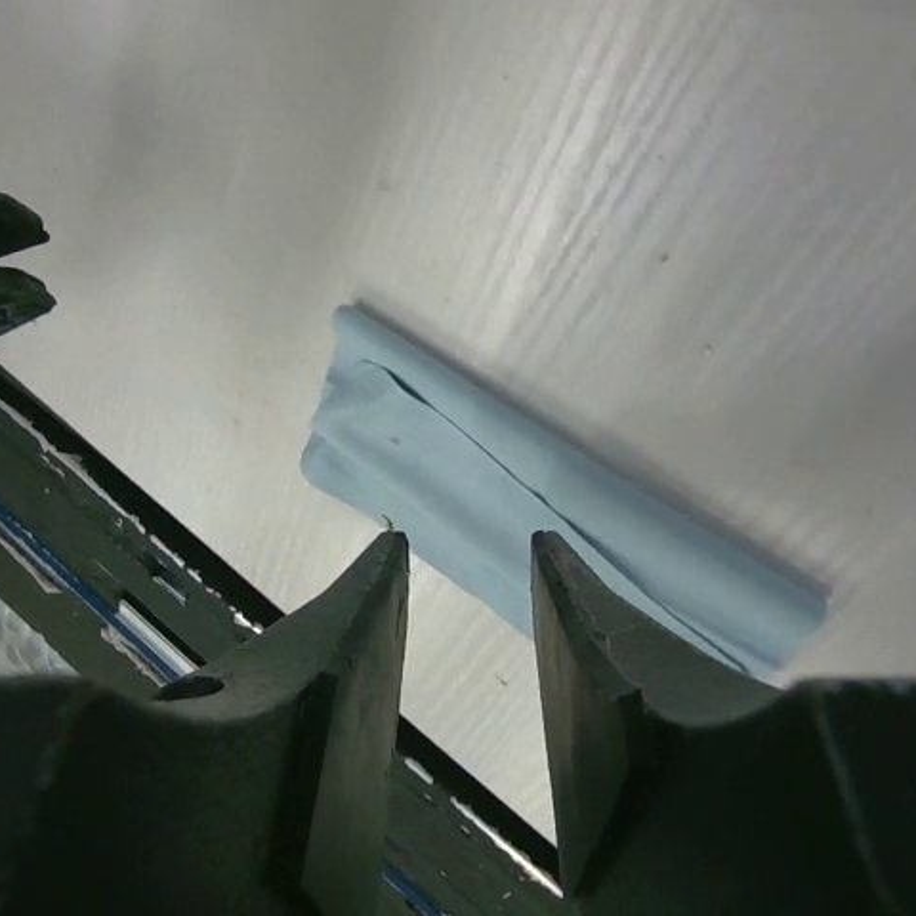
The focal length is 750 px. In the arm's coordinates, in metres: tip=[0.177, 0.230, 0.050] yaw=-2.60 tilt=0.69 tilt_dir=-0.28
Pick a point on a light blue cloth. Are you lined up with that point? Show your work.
Light blue cloth: pixel (416, 447)
Spot straight below the gripper: (553, 471)
Offset right in the picture ≈ -0.040 m
Offset up in the picture ≈ -0.001 m
Picture right, in the arm's axes = (cos(yaw), sin(yaw)) = (cos(-2.60), sin(-2.60)) = (-0.857, -0.516)
Picture up, in the arm's axes = (-sin(yaw), cos(yaw)) = (0.516, -0.857)
Move = offset right × picture right + offset up × picture up = -0.040 × (-0.857, -0.516) + (-0.001) × (0.516, -0.857) = (0.034, 0.021) m
Goal = tip + move = (0.177, 0.230) + (0.034, 0.021) = (0.211, 0.251) m
Length of the move = √(0.034² + 0.021²) = 0.040 m
Lined up (within 0.02 m)? 0.040 ≥ 0.02, so no
